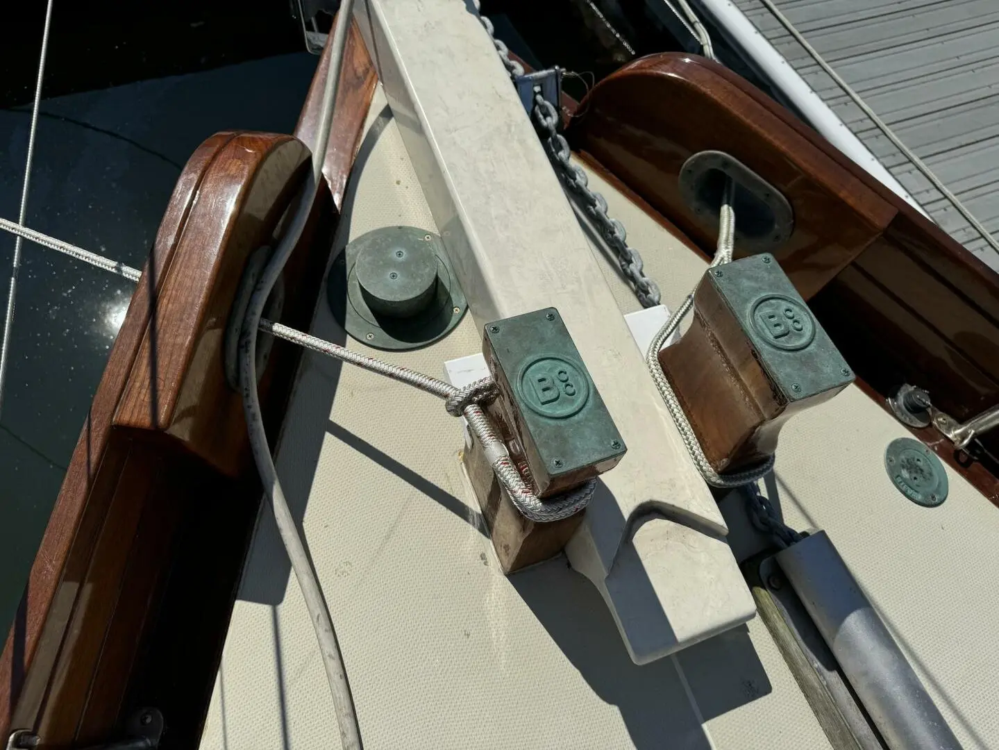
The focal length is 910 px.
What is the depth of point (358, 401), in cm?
119.7
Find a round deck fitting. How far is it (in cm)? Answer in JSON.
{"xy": [395, 289], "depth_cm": 117.2}
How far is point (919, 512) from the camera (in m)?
1.215
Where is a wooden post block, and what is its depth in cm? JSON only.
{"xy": [749, 360], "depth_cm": 91.8}
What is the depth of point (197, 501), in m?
1.131
